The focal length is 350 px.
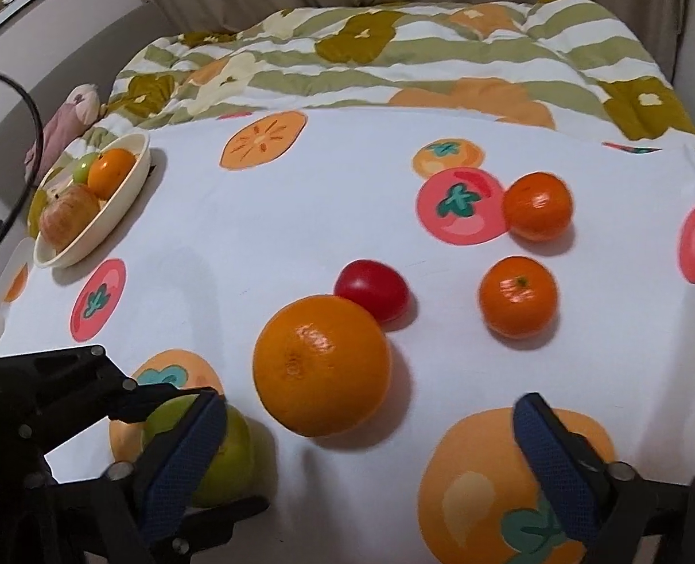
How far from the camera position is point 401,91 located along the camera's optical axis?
582 millimetres

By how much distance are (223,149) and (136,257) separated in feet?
0.422

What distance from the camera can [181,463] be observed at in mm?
77

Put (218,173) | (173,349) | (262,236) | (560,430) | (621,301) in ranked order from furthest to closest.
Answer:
1. (218,173)
2. (262,236)
3. (173,349)
4. (621,301)
5. (560,430)

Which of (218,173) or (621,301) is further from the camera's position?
(218,173)

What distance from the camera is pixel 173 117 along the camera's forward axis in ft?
2.837

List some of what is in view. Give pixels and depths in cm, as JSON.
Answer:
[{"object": "cream bowl", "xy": [128, 192], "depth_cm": 28.6}, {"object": "green-striped floral quilt", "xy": [424, 49], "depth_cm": 60.5}, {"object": "cloth", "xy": [280, 226], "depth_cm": 22.7}]

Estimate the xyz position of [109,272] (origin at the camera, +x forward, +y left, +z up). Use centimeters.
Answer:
(26.7, 21.5, 1.1)

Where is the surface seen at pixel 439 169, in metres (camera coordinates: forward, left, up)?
(0.217, -0.059, 0.074)

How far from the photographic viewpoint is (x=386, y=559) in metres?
0.113

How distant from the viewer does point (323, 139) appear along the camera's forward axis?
0.880ft

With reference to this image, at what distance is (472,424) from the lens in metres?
0.135

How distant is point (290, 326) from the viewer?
13.2cm

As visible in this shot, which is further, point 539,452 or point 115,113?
point 115,113

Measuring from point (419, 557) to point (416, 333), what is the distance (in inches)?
4.10

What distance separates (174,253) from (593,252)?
280 millimetres

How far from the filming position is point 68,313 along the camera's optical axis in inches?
10.26

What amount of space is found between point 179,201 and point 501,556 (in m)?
0.333
